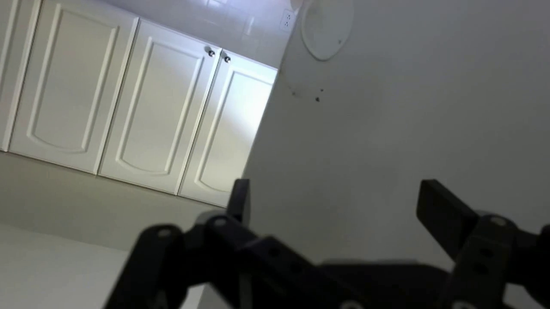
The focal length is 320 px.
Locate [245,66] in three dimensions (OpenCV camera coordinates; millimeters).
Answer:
(-155, -438, 1562)

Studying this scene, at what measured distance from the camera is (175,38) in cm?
147.1

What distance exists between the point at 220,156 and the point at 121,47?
2.189ft

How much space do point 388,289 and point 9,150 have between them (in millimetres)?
1782

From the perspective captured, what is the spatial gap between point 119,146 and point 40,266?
575mm

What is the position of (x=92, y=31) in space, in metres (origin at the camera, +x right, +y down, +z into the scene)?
(-0.800, -0.540, 1.373)

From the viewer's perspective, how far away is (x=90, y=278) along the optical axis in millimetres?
1255

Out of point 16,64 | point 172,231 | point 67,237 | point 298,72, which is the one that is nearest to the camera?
point 172,231

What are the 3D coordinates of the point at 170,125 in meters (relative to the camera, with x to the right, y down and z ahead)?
(-0.516, -0.142, 1.536)

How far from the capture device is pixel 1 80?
1.329 metres

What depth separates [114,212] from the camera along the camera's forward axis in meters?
1.534

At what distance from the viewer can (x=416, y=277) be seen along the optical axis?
0.297 ft

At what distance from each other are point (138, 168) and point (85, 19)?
0.690m

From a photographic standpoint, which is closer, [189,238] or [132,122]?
[189,238]

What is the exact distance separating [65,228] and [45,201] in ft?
0.515

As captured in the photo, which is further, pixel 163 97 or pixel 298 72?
pixel 163 97

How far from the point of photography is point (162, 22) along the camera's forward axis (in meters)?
1.455

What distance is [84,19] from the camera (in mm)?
1359

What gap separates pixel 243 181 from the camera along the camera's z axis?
15.3 cm

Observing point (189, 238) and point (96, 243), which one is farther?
point (96, 243)

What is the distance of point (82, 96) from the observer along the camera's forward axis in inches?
55.53

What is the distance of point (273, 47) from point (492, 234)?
1613mm

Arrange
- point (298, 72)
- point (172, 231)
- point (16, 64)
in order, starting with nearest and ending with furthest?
1. point (172, 231)
2. point (298, 72)
3. point (16, 64)
